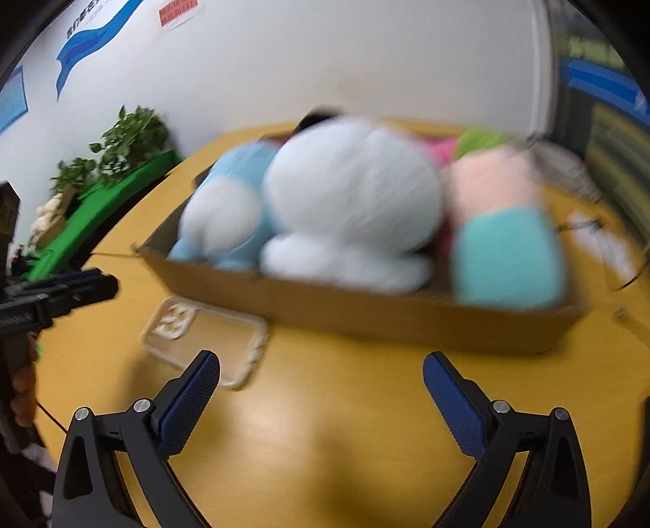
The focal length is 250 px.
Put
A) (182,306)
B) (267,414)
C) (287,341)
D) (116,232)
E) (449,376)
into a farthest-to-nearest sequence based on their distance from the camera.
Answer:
(116,232) → (182,306) → (287,341) → (267,414) → (449,376)

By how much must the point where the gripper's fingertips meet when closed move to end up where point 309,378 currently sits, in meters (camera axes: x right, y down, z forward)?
(-0.011, 0.047, 0.069)

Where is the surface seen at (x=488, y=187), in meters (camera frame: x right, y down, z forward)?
(0.128, -0.070, 0.152)

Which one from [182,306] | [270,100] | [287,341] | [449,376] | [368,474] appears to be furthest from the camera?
[270,100]

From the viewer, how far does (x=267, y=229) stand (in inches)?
9.34

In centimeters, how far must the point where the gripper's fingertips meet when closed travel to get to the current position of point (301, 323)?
9.8

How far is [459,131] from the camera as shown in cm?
63.1

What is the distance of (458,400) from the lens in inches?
2.80

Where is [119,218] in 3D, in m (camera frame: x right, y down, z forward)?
(-0.871, -0.258, 0.796)

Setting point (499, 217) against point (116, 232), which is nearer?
point (499, 217)

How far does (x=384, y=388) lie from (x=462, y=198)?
6.51 inches

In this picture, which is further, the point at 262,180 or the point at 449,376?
the point at 262,180

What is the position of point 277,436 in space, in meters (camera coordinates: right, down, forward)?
(-0.034, 0.124, 0.166)

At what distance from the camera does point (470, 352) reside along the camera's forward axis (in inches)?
7.41

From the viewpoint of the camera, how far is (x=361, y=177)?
15.7cm

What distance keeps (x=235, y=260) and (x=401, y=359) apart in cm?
17.9

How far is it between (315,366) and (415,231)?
5.39 inches

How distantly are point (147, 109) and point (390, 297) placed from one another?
139.0 cm

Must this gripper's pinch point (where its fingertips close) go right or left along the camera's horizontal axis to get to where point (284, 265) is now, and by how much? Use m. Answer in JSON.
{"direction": "left", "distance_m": 0.029}

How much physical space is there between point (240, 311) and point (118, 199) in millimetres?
1004

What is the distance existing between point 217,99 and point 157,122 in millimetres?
363

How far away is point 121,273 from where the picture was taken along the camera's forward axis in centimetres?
33.7

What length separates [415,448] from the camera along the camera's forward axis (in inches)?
5.74

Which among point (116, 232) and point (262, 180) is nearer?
point (262, 180)

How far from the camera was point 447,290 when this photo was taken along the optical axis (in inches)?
8.88

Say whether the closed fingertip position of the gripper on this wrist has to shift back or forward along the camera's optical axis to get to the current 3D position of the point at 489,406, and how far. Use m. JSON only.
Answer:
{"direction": "back", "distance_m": 0.069}

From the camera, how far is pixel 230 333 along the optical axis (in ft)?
0.773
